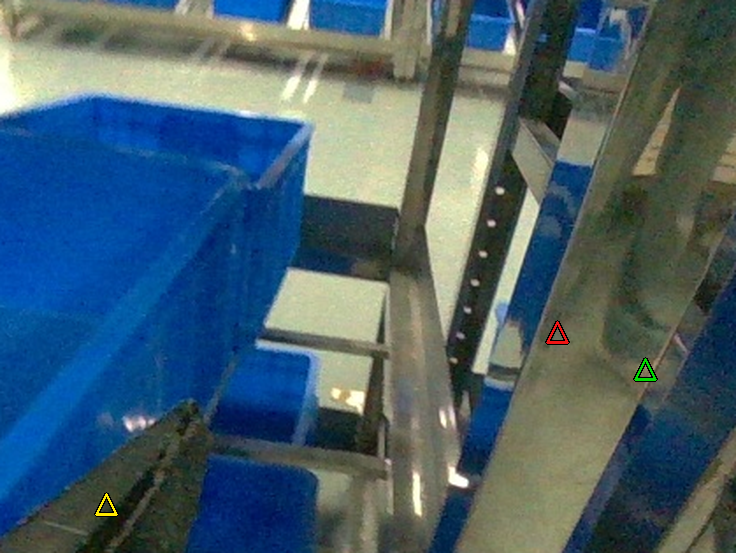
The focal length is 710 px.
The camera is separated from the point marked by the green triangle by 7.8in.
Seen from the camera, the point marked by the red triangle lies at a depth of 7.8in.
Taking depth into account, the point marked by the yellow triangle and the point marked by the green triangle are 6.4in apart.
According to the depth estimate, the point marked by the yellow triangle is 2.9in from the camera.
